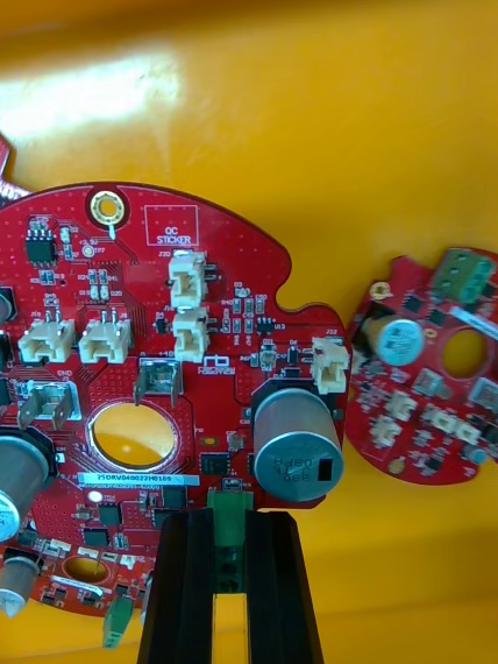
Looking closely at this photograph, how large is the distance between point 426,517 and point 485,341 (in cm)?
8.7

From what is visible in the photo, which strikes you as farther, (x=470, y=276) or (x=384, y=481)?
(x=384, y=481)

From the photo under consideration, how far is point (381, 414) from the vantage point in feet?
0.565

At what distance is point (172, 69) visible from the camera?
0.449ft

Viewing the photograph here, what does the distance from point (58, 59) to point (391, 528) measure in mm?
224

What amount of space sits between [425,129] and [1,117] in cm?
13.7

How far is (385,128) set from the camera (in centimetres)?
14.7

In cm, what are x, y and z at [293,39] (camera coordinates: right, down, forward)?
(1.4, -9.0, 13.6)

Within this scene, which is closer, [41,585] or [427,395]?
[427,395]

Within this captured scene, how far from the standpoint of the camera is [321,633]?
22.6 cm

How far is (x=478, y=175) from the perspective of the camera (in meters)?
0.154

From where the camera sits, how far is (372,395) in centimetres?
17.0

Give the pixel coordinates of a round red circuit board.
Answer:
(140, 357)

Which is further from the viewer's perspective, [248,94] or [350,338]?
[350,338]

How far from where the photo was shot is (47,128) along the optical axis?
0.141 meters

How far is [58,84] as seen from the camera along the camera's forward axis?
0.136 m

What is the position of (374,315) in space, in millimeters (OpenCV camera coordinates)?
(43, -6, 159)

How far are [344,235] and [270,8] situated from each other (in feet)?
0.244
